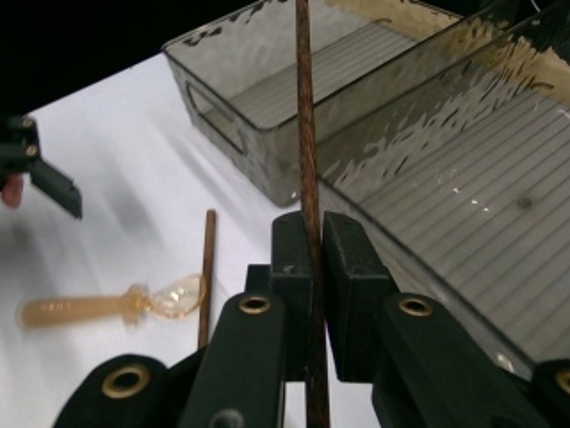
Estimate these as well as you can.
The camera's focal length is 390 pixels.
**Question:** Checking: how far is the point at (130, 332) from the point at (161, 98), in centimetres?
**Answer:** 25.3

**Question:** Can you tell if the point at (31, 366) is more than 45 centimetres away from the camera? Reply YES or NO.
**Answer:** NO

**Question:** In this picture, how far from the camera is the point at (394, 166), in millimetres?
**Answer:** 286

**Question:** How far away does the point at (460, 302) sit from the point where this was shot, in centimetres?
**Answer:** 15.3

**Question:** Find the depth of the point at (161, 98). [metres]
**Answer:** 0.401

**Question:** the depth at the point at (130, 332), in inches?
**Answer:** 9.6

